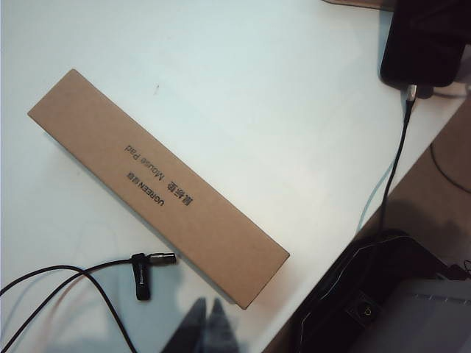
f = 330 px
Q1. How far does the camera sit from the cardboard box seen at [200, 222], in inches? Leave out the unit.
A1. 12.6

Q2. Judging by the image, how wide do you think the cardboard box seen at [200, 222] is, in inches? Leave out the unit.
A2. 2.5

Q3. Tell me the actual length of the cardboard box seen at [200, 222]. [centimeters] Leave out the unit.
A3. 29.0

